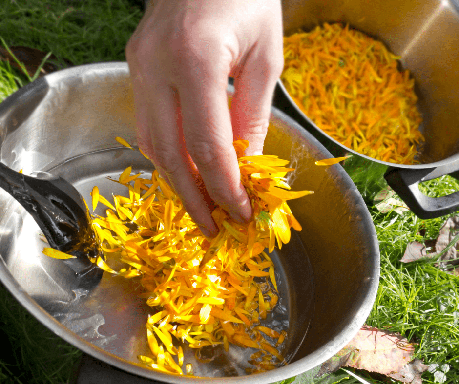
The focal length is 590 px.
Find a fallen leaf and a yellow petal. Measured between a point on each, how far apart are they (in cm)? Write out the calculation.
Fallen leaf: at (372, 353), depth ≈ 41.3 cm
Yellow petal: at (331, 161), depth ≈ 35.0 cm
Offset across the image ≈ 13.8 cm
Depth offset = 41.3 - 35.0 = 6.3 cm
Distance = √(offset across the image² + depth offset²) = √(13.8² + 6.3²) = 15.2 cm
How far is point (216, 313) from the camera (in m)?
0.352
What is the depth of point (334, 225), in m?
0.378
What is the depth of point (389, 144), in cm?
51.5
